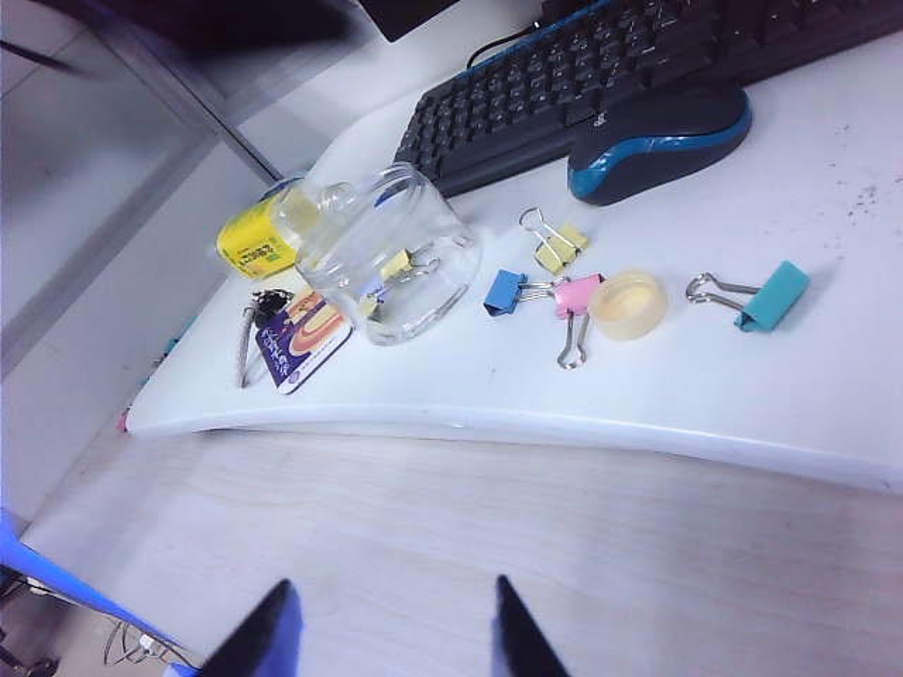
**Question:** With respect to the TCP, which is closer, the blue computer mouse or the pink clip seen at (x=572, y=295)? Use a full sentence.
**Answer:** Between the blue computer mouse and the pink clip seen at (x=572, y=295), my fingertips are closest to the pink clip.

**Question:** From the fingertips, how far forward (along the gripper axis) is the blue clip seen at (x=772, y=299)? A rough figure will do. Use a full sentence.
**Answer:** The blue clip seen at (x=772, y=299) lies ahead of the gripper tips, along the gripper axis, by 147 millimetres.

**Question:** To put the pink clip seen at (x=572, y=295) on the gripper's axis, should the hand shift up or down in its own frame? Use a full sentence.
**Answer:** In the tool frame, pointing straight at the pink clip seen at (x=572, y=295) requires the gripper to move down.

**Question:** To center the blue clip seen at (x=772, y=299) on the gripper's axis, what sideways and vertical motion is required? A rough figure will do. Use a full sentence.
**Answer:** The sideways and vertical offset from the gripper's axis to the blue clip seen at (x=772, y=299) is 120 millimetres to the right and 29 millimetres down.

